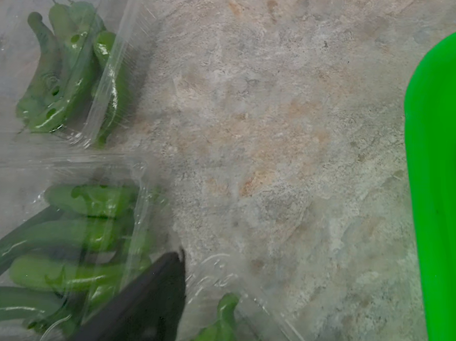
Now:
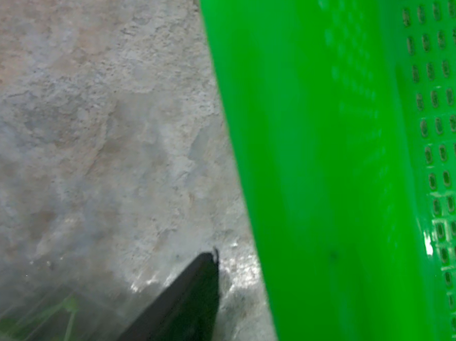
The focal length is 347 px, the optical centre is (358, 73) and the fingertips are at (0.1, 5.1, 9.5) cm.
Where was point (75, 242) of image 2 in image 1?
[269, 284]
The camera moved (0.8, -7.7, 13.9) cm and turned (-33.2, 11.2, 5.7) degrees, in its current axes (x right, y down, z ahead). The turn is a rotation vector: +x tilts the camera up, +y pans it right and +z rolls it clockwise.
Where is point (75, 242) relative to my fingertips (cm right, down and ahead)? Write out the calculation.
Same point in image 1: (269, 284)
Lens distortion: small
Corrected for the turn = (269, 284) rotated by (33.2, -11.2, -5.7) degrees = (222, 76)
Disparity in y = 76 - 242 = -166 px
Pixels from centre = 76 - 73 = 3 px
Depth = (focal length · move down - pixels from centre · move ahead) / disparity = (347 · (-7.7) - 3 · 13.9) / (-166) = (-2671.9 - 41.7) / (-166) = -2713.6 / (-166) = 16.3 cm
Right of the camera ≈ -13.3 cm
Down from the camera ≈ 7.4 cm
From the fingertips = (right, down, depth) - fingertips = (-13.3, 7.4, 16.3) - (0.1, 5.1, 9.5) = (-13.4, 2.3, 6.8) cm
Between the fingers? no
